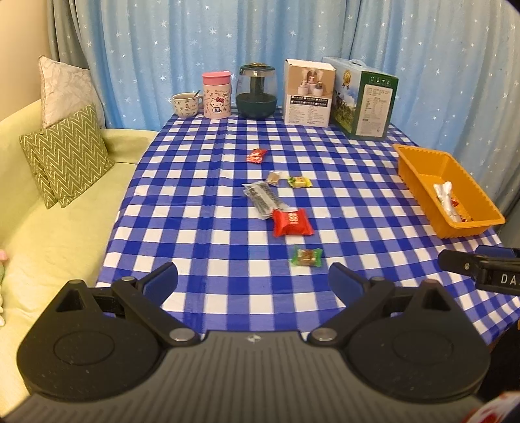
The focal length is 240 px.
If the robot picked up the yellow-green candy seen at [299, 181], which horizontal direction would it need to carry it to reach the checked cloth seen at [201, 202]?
left

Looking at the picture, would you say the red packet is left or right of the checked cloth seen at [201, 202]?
right

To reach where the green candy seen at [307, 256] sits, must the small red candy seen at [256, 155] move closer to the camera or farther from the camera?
closer

